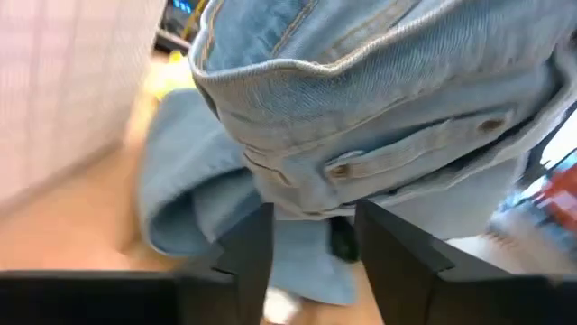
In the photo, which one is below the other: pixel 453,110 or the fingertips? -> the fingertips
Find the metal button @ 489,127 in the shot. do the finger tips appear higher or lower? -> lower
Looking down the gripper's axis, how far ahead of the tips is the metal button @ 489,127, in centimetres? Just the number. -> 2.9
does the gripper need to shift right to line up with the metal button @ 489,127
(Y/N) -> Y
